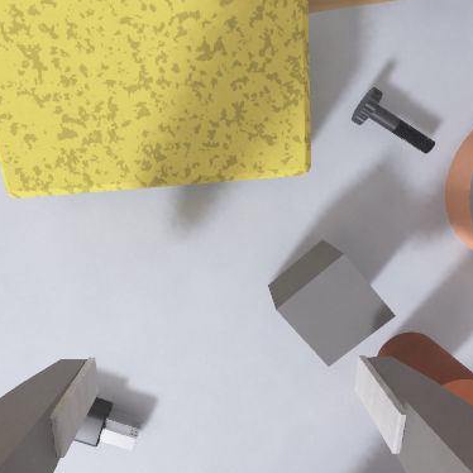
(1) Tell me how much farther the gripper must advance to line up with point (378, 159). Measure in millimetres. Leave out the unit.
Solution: 39
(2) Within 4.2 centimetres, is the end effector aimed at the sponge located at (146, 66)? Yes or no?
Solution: No
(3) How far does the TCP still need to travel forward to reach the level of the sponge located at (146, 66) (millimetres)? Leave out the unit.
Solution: 9
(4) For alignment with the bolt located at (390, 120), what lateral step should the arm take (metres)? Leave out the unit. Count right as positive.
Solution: 0.056
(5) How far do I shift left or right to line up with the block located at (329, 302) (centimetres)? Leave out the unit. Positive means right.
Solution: 3.4
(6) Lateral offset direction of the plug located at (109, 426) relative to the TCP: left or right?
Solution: left
